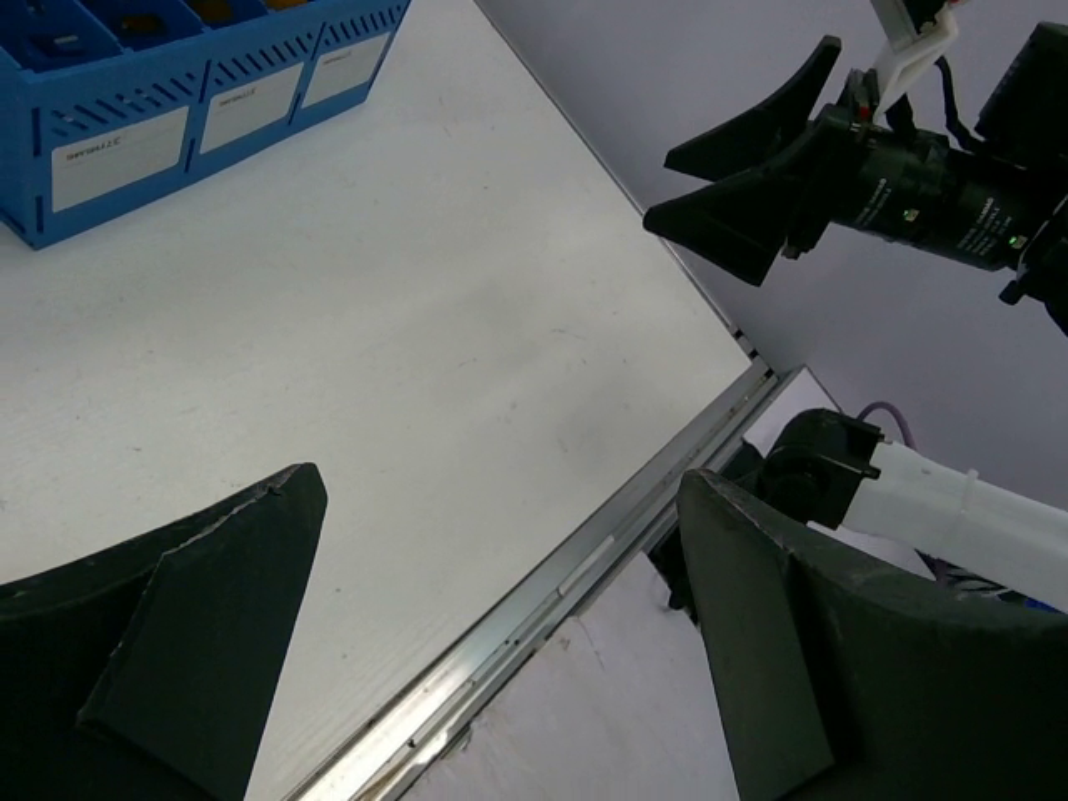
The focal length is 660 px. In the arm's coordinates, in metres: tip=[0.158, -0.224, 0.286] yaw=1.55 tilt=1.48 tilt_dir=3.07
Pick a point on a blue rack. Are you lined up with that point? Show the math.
Blue rack: pixel (130, 99)
Going straight down, the gripper lands at: (235, 678)
Error right in the image ≈ -0.141 m
Error up in the image ≈ 0.260 m
Image right, in the arm's axes = (cos(yaw), sin(yaw)) = (cos(1.55), sin(1.55)) = (0.021, 1.000)
Image up, in the arm's axes = (-sin(yaw), cos(yaw)) = (-1.000, 0.021)
Move = error right · image right + error up · image up = -0.141 · (0.021, 1.000) + 0.260 · (-1.000, 0.021) = (-0.263, -0.136) m
Target = tip + move = (0.158, -0.224) + (-0.263, -0.136) = (-0.105, -0.360) m
Distance to move = √((-0.263)² + (-0.136)²) = 0.296 m
Lined up (within 0.02 m)? 0.296 ≥ 0.02, so no
